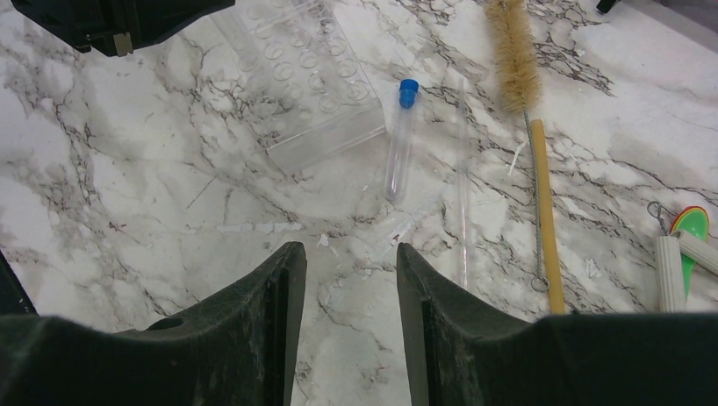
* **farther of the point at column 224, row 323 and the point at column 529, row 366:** the point at column 224, row 323
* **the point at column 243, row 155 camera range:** 273 mm
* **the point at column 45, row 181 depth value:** 293 mm
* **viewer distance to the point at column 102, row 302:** 257 mm
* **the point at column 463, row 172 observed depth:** 245 mm
